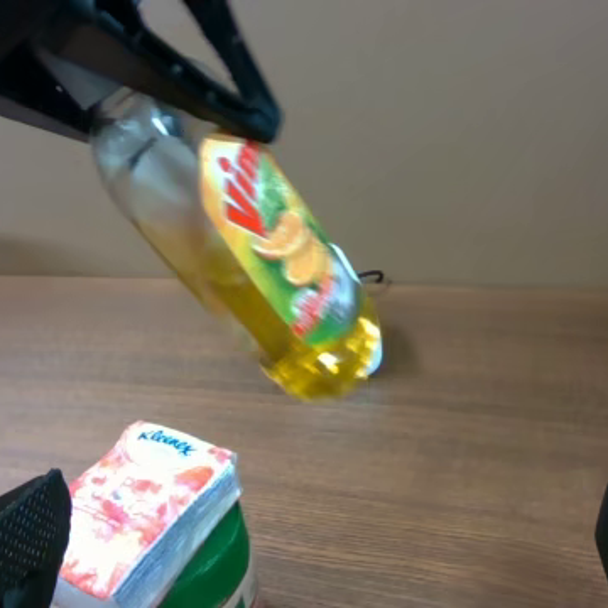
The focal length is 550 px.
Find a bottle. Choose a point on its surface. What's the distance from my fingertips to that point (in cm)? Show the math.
Where the fingertips would meet: pixel (332, 504), depth ≈ 9.5 cm
Bottle: pixel (195, 183), depth ≈ 17.6 cm
Forward = object depth − fingertip depth = 17.6 − 9.5 = 8.1 cm
Right of the fingertips ≈ -4.4 cm
Down from the fingertips ≈ -7.3 cm
Distance = √(forward² + right² + down²) = √(8.1² + (-4.4)² + (-7.3)²) = 11.8 cm
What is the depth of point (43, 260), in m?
0.746
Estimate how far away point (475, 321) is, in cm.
54.6
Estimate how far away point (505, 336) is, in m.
0.515
